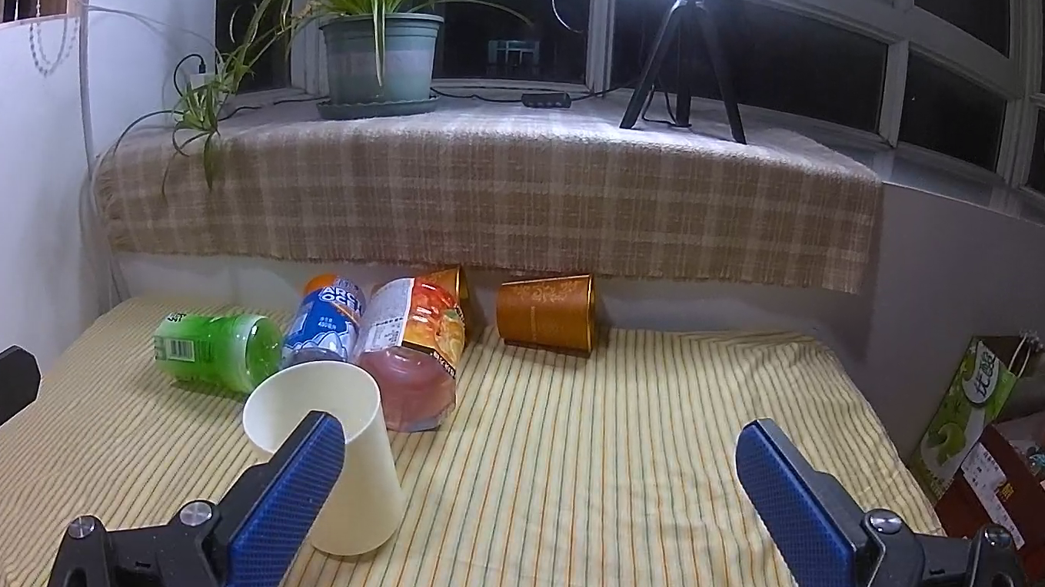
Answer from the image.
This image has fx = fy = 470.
I'd like to know the width of the brown cup at <552, 310>.
[A] 3.0 cm
[B] 6.1 cm
Answer: [B] 6.1 cm
Longest visible extent of the brown cup at <552, 310>?
[A] 6.1 cm
[B] 8.7 cm
[C] 17.6 cm
[D] 12.4 cm
Answer: [B] 8.7 cm
The brown cup at <552, 310> or the striped cloth at <581, 574>: which one is farther away from the camera?
[A] the striped cloth
[B] the brown cup
Answer: [B] the brown cup
Which of these is closer to the viewer: the plain white cup at <364, 508> or the green bottle?
[A] the green bottle
[B] the plain white cup
Answer: [B] the plain white cup
